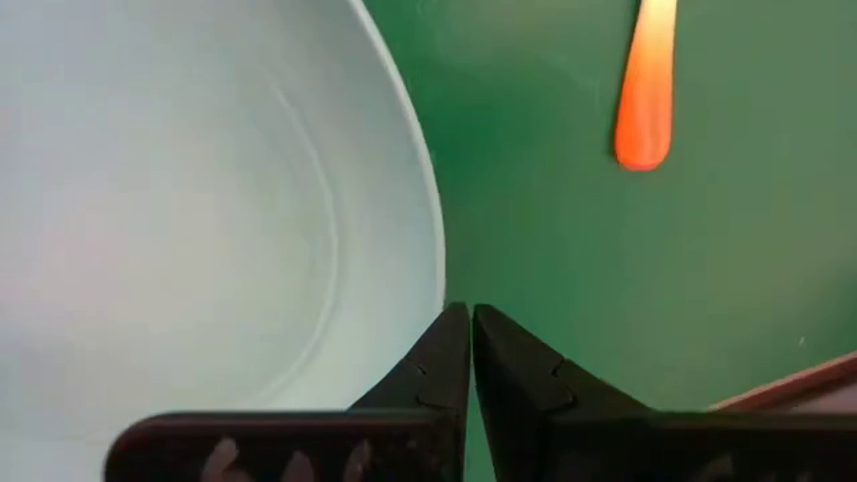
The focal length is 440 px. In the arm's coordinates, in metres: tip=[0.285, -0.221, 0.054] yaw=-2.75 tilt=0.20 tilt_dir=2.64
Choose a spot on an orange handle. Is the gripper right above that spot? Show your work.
Orange handle: at (644, 122)
Spot straight below the gripper: (442, 228)
Offset right in the picture ≈ 0.065 m
Offset up in the picture ≈ 0.036 m
Picture right, in the arm's axes = (cos(yaw), sin(yaw)) = (cos(-2.75), sin(-2.75)) = (-0.924, -0.382)
Picture up, in the arm's axes = (-sin(yaw), cos(yaw)) = (0.382, -0.924)
Move = offset right × picture right + offset up × picture up = 0.065 × (-0.924, -0.382) + 0.036 × (0.382, -0.924) = (-0.046, -0.058) m
Target = tip + move = (0.285, -0.221) + (-0.046, -0.058) = (0.239, -0.279) m
Length of the move = √((-0.046)² + (-0.058)²) = 0.074 m
Lined up (within 0.02 m)? 0.074 ≥ 0.02, so no
